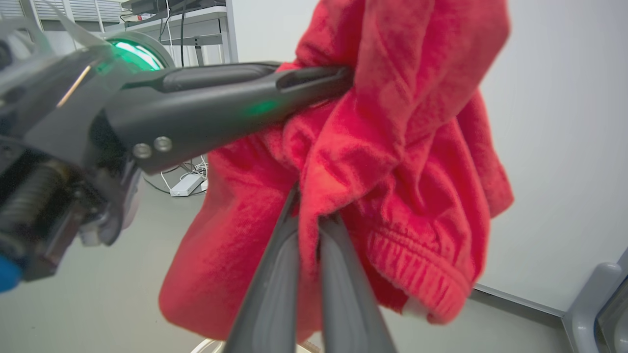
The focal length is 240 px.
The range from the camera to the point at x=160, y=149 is 6.8 cm.
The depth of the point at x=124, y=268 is 77.8 cm.
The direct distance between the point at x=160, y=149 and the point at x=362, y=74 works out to 6.2 cm.
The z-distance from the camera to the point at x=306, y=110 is 7.9 cm.
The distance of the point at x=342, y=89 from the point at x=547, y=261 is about 69.8 cm.
